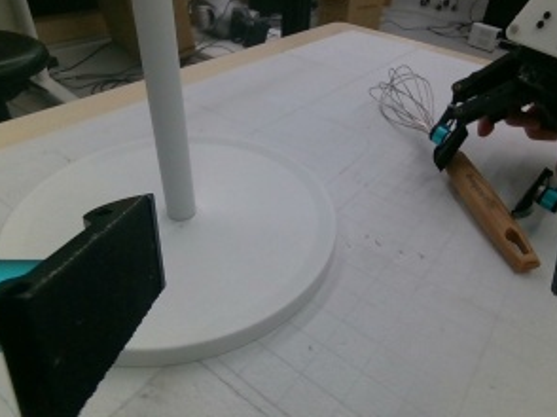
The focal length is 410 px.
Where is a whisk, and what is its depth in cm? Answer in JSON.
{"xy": [474, 184], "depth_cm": 33.0}
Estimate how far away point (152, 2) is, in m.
0.197
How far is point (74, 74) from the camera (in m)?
1.914
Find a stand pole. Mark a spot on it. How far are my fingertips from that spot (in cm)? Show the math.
Where the fingertips would meet: pixel (351, 216), depth: about 11.4 cm
Stand pole: pixel (158, 86), depth: about 22.0 cm
Forward = object depth - fingertip depth = 22.0 - 11.4 = 10.6 cm
Right of the fingertips: about -9.5 cm
Down from the fingertips: about -6.3 cm
Distance = sqrt(forward^2 + right^2 + down^2) = sqrt(10.6^2 + (-9.5)^2 + (-6.3)^2) = 15.6 cm
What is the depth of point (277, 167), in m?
0.335
